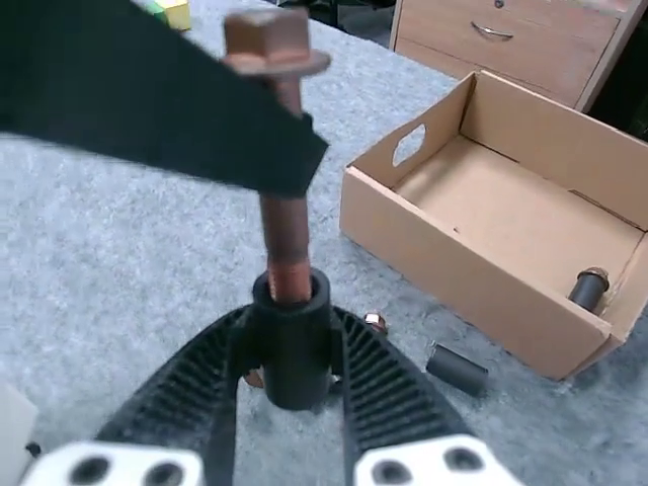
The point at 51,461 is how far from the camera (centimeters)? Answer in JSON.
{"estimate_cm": 7.3}
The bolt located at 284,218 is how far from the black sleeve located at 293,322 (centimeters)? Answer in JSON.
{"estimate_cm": 2.7}
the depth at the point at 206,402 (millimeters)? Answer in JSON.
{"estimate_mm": 89}
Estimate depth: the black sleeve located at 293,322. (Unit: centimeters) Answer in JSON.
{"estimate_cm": 11.2}
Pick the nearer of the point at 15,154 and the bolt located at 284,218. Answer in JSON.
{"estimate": "bolt located at 284,218"}
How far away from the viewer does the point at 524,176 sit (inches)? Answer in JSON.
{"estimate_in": 15.4}
